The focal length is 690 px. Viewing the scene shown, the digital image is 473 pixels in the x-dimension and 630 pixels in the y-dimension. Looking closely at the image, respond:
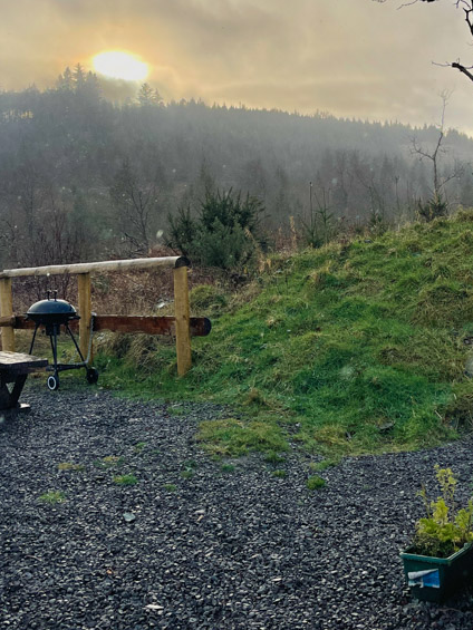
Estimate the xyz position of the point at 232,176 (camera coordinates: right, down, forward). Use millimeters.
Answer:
(-284, -10713, 52539)

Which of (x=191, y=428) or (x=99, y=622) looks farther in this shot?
(x=191, y=428)

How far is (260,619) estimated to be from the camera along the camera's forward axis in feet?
11.3

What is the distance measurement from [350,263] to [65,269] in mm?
4340

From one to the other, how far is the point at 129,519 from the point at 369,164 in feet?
173

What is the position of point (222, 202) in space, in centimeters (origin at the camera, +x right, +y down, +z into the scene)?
(-26, -214, 1289)

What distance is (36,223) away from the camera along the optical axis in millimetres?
31850

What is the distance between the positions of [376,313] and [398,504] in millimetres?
4360

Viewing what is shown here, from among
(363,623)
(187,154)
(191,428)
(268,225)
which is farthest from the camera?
(187,154)

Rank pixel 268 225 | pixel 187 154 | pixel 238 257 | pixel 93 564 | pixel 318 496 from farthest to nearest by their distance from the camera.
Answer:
pixel 187 154 → pixel 268 225 → pixel 238 257 → pixel 318 496 → pixel 93 564

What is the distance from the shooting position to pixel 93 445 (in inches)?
241

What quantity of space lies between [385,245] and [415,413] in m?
4.72

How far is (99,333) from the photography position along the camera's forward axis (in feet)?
30.9

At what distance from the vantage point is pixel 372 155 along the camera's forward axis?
2327 inches

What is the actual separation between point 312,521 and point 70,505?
1.60 meters

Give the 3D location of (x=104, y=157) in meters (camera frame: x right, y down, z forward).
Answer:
(-9.94, -11.95, 51.90)

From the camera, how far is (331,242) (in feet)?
38.9

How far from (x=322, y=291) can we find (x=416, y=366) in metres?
2.60

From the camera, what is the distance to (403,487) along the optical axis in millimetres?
5045

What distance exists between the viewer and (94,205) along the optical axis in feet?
132

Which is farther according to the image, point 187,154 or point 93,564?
point 187,154

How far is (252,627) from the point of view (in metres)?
3.38

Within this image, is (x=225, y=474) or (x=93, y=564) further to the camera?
(x=225, y=474)
